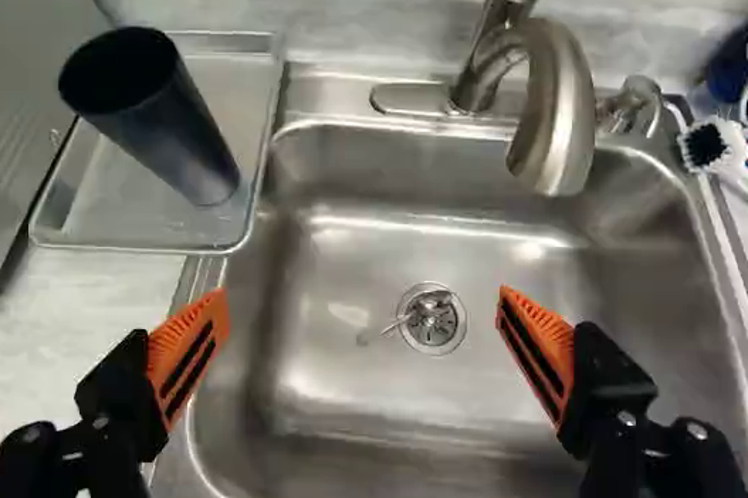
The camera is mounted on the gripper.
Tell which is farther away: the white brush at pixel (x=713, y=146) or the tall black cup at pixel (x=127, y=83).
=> white brush
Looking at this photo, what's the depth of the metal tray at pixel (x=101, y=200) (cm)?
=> 39.0
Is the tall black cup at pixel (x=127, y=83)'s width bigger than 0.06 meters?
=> Yes.
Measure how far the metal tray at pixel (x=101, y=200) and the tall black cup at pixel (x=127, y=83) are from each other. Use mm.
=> 170
